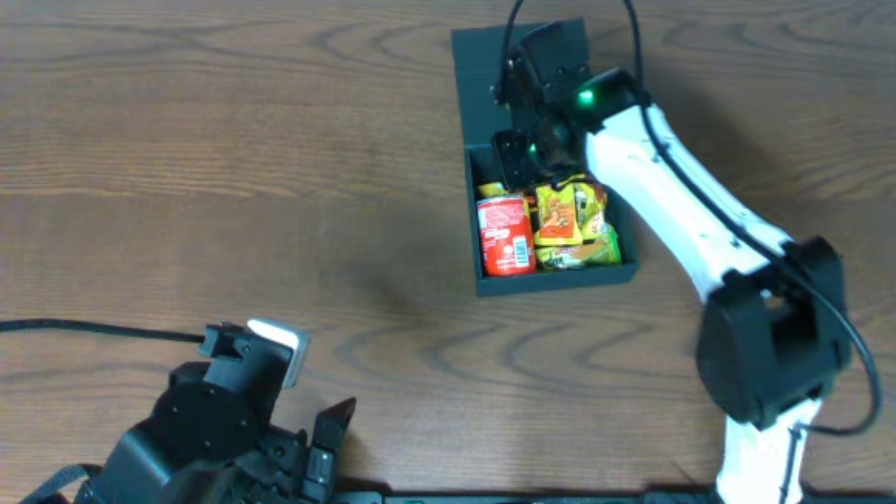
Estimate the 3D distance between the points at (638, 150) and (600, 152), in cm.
3.4
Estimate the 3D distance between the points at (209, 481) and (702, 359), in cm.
34.9
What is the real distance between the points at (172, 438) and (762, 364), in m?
0.366
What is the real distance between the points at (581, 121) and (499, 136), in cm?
18.7
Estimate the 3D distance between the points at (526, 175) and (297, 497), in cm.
39.8
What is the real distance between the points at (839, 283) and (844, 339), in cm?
4.9
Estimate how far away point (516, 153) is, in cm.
75.7
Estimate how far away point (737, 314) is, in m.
0.457
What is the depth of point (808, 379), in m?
0.500
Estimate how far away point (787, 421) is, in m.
0.533
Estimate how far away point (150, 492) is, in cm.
35.5
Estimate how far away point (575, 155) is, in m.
0.623
